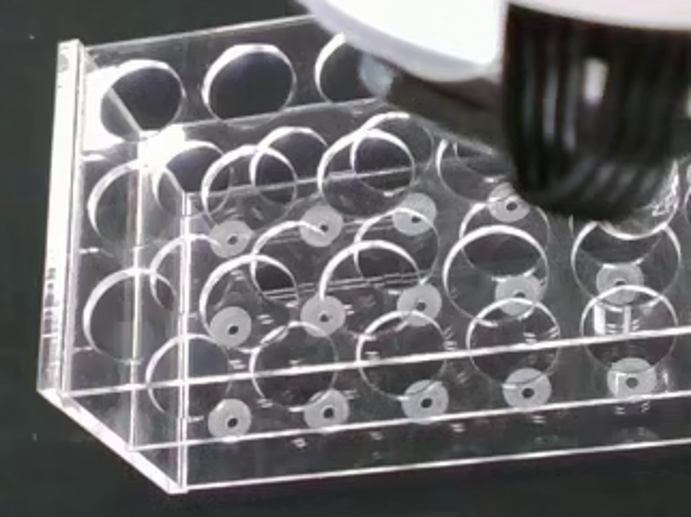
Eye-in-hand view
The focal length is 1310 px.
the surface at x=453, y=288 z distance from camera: 31.5 centimeters
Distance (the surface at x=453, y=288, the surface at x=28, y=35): 15.1 centimeters
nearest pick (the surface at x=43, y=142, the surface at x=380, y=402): the surface at x=380, y=402
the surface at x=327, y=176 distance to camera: 33.4 centimeters
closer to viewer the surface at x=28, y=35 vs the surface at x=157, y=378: the surface at x=157, y=378
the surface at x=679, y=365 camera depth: 29.6 centimeters
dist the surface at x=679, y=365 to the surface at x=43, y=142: 18.2 centimeters
